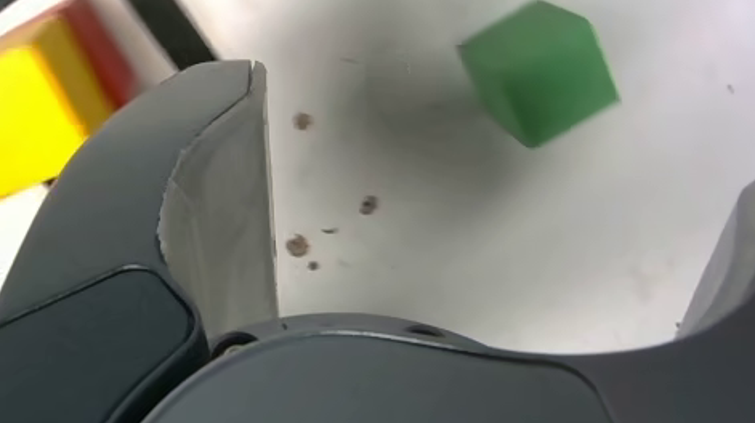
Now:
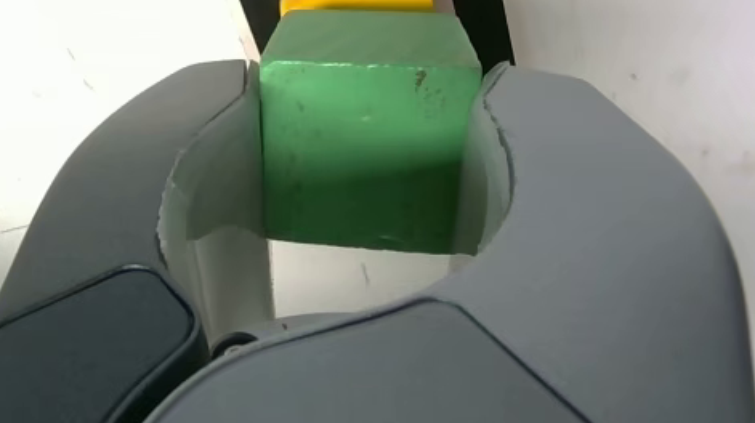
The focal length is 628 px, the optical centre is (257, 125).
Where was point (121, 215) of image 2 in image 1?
on the gripper
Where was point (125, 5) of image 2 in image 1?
out of view
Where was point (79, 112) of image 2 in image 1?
out of view
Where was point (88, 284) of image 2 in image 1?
on the gripper
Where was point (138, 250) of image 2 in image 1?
on the gripper
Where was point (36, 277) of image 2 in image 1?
on the gripper
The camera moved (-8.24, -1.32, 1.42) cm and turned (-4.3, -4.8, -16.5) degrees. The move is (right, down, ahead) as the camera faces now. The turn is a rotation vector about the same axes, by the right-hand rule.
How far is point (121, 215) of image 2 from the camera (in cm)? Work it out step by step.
In image 1: it moves with the camera, so can't triangulate
Depth by eye ≈ 8.1 cm
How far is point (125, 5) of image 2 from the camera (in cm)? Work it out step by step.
In image 1: out of view, so can't triangulate
Depth by eye ≈ 25.7 cm
